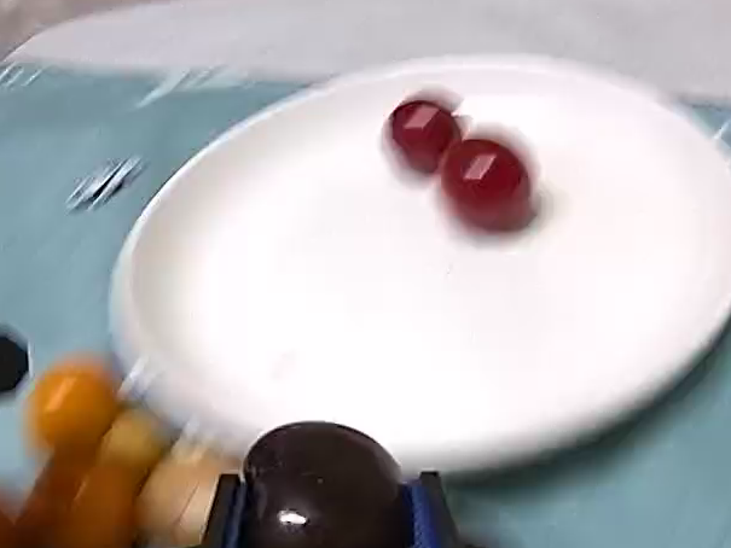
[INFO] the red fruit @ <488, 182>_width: 1.5 inches
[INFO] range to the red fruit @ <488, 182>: 11.4 inches
